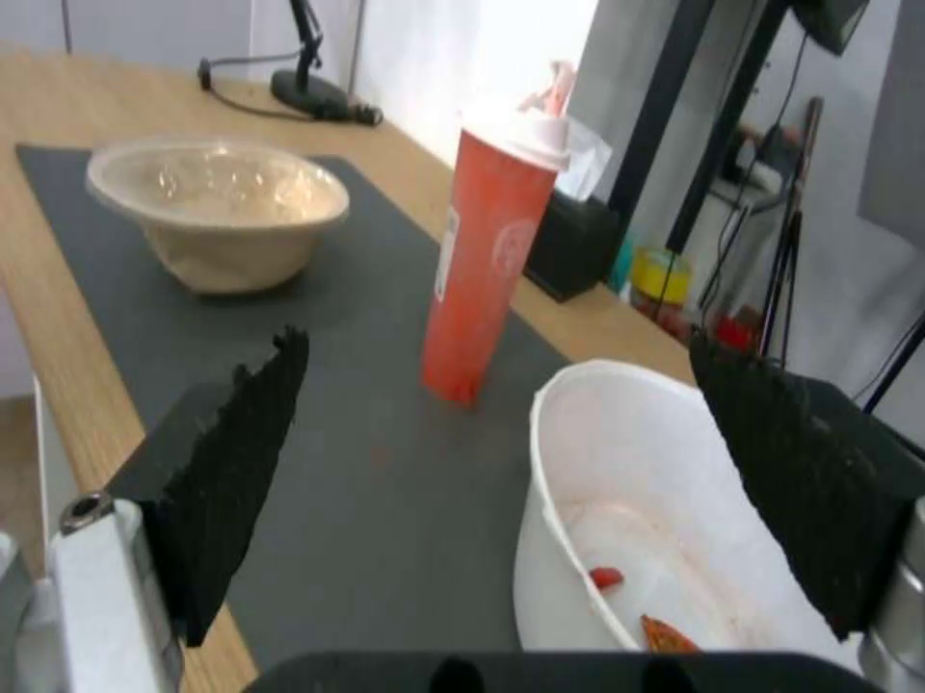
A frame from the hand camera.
Q1. For this image, determine the depth of the white lid near <531, 136>. (Unit: m) No need to be exact.
A1. about 0.32 m

Q2. Work out how long the white lid near <531, 136> is. (Unit: m) No need to be exact.
A2. about 0.07 m

Q3. Tell me how far into the scene the white plastic bowl near <637, 492> sits, measured from the camera. (Unit: m) No need to be exact.
A3. about 0.37 m

